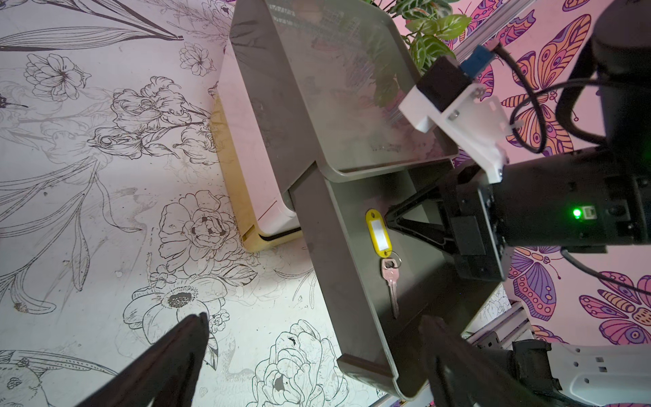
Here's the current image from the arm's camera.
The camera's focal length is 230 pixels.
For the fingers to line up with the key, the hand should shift 74 mm right.
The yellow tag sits 159 mm from the gripper's fingertips.
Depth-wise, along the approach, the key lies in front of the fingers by 110 mm.
